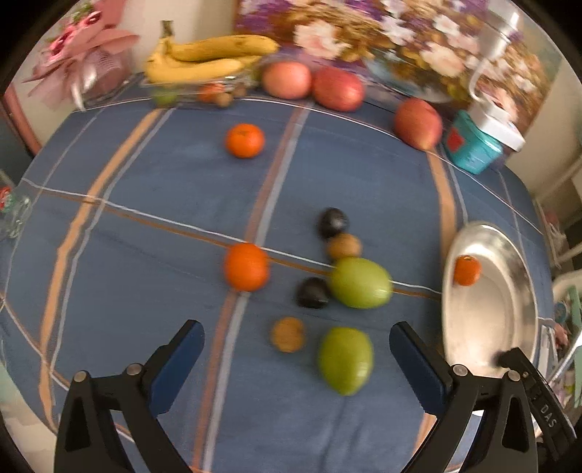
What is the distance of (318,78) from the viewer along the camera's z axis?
0.241m

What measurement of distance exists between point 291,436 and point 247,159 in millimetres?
265

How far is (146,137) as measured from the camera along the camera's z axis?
222mm

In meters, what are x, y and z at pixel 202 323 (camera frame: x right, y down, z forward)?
(-0.072, 0.053, 0.160)

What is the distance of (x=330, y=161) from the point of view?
0.230 meters

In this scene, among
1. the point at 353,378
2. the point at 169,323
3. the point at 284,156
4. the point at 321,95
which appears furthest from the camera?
the point at 321,95

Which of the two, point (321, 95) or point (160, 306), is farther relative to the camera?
point (321, 95)

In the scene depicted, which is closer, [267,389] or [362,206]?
[267,389]

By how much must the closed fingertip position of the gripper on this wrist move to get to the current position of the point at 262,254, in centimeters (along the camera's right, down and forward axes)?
(-2.3, -3.6, 2.7)

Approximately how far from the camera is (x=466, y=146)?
0.239 metres

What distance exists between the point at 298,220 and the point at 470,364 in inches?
9.72

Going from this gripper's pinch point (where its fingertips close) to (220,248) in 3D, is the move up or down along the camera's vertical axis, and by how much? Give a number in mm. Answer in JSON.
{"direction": "up", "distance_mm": 41}

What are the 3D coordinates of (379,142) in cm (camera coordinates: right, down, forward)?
(11.4, -15.1, 25.5)

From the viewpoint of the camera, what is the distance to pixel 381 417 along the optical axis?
145 millimetres

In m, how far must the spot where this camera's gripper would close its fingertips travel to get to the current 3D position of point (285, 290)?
0.048

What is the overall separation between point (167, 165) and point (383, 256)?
250 mm

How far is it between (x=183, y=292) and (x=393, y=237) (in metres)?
0.199

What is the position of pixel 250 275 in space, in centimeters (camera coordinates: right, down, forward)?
(-3.0, 1.4, 15.3)

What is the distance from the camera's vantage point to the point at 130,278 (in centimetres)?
16.1

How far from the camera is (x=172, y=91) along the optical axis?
0.220m

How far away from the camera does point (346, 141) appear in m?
0.246

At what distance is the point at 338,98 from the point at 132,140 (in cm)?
29.3

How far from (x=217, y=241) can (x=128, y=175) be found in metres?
0.154

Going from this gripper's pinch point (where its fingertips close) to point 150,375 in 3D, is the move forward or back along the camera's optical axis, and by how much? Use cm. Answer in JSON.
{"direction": "back", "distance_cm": 7.2}

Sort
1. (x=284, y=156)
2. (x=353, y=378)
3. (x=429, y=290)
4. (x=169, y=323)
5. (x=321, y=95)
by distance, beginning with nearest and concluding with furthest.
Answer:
(x=353, y=378), (x=169, y=323), (x=429, y=290), (x=284, y=156), (x=321, y=95)

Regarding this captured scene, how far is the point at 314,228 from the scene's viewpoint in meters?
0.200

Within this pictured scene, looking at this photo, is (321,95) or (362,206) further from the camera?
(321,95)
